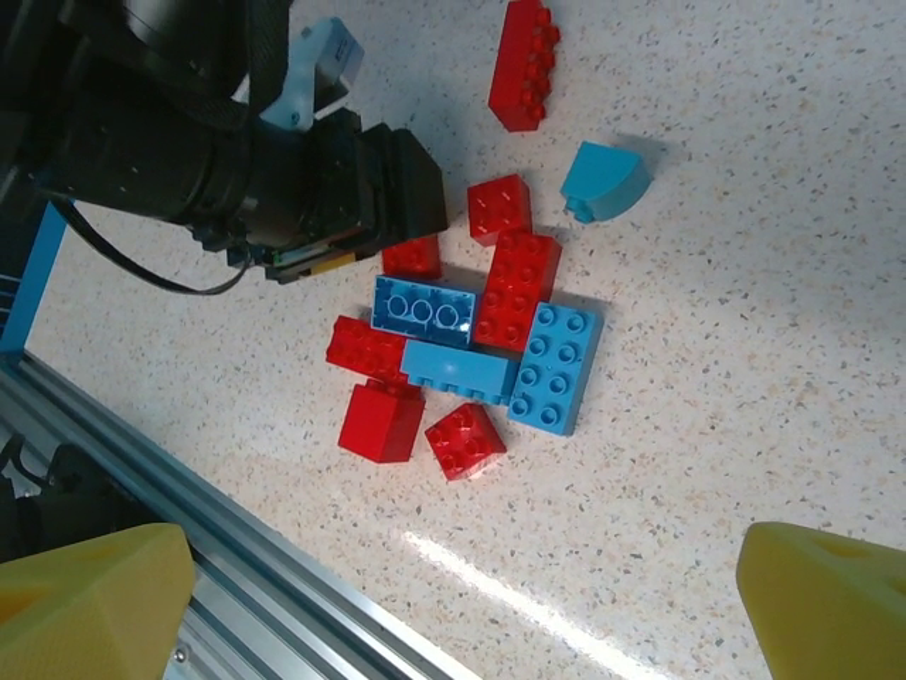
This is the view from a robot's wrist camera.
Input: If a strip of tape covers one side edge of the picture far enough to hide the long red lego at pixel [521, 64] but not the aluminium rail at pixel [213, 539], which edge is it on: left or right? Format: JSON
Output: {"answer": "right"}
Input: From the viewpoint of someone looking back toward the camera, is the aluminium rail at pixel [213, 539] left of the long red lego at pixel [521, 64]? Format: JSON
Output: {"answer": "no"}
Input: If you convert top-origin pixel y to y-up coordinates using y' = height - y, which has the smaller y', the long red lego at pixel [521, 64] or the aluminium rail at pixel [213, 539]? Format: JSON
Output: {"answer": "the aluminium rail"}
